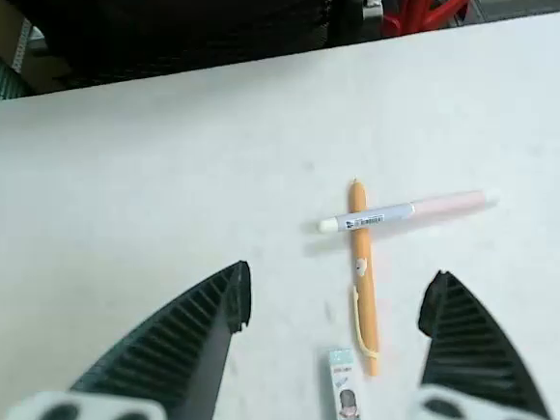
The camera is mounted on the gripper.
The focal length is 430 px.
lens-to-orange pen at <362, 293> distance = 0.312 m
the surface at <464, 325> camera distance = 0.102 m
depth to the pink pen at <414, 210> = 0.333 m
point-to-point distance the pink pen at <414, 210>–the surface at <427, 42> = 0.173 m
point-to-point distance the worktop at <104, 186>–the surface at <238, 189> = 0.114 m
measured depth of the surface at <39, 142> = 0.389 m
